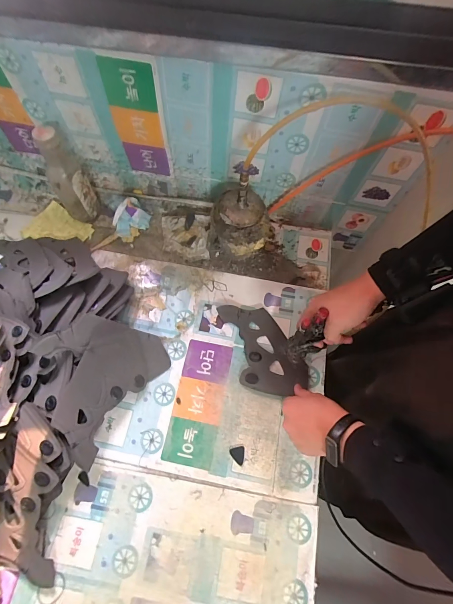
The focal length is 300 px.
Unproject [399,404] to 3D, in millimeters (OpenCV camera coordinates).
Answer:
(223, 132, 387)

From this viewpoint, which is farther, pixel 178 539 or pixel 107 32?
pixel 178 539

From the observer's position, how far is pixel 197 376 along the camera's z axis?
1.857ft

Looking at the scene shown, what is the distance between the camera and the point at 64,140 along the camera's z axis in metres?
0.619

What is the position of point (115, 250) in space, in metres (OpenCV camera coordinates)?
(-0.251, -0.115, 0.677)

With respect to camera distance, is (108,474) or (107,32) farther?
(108,474)

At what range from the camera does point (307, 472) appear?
1.675 feet

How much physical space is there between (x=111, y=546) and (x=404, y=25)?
0.821 meters

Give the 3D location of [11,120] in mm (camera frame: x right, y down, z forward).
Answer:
(-429, -362, 600)

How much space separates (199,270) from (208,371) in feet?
0.713

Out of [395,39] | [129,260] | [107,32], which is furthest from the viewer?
[129,260]

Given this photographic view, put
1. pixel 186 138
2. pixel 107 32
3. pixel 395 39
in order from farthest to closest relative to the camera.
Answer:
pixel 186 138 > pixel 107 32 > pixel 395 39

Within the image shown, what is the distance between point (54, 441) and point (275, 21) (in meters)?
0.668

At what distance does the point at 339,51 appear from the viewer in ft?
1.291

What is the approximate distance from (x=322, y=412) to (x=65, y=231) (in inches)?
26.14

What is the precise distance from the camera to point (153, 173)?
659 millimetres

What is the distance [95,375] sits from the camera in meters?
0.508

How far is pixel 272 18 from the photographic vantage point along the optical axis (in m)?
0.378

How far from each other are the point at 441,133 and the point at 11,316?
771 millimetres

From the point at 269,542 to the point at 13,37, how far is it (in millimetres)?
876

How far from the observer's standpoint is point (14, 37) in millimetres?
458

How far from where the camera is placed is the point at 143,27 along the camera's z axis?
417 mm
